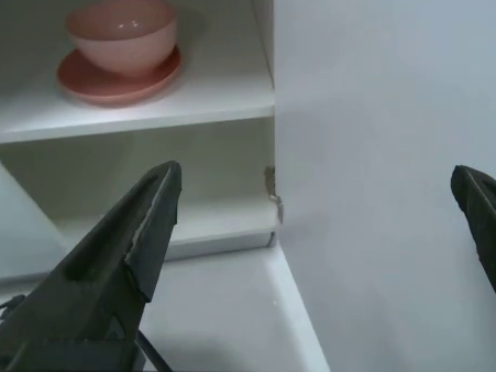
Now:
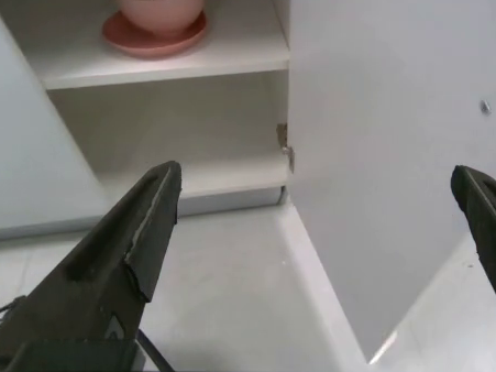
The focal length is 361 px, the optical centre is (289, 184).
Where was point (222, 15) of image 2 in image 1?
[201, 49]
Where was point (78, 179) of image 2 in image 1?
[37, 235]
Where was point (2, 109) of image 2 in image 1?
out of view
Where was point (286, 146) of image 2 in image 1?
[274, 195]
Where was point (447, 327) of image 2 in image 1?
out of view
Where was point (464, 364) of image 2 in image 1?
out of view
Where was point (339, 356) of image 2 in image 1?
out of view
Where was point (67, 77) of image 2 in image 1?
[13, 130]
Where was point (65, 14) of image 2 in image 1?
[21, 48]
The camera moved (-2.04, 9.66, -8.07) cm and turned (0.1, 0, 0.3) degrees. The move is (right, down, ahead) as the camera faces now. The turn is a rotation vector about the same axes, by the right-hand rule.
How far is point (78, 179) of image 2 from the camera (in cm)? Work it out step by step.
Match in image 1: (37, 235)
Lens distortion: small
Without the rotation = (37, 235) rotated by (-0.1, 0, -0.3) degrees = (37, 237)
Parallax in y = 237 - 179 = 58 px
Pixels from centre = 237 - 184 = 53 px
Depth = (focal length * move down - pixels from centre * move ahead) / parallax = (361 * 9.66 - 53 * (-8.07)) / 58 = (3487.26 - (-427.71)) / 58 = 3914.97 / 58 = 67.5 cm
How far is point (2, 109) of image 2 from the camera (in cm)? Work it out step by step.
Match in image 1: out of view, so can't triangulate
Depth by eye ~ 53.6 cm
